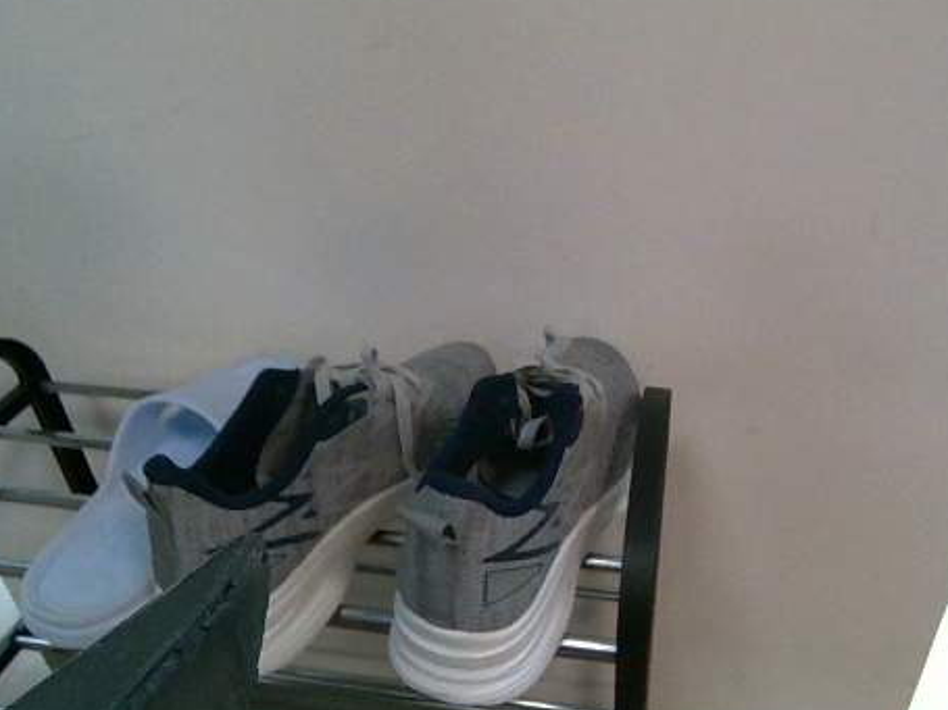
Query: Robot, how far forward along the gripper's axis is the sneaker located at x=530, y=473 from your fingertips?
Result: 0.287 m
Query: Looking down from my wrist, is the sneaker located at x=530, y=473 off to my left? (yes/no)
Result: Yes
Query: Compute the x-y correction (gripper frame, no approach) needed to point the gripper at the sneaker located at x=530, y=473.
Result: Left 0.018 m, down 0.200 m
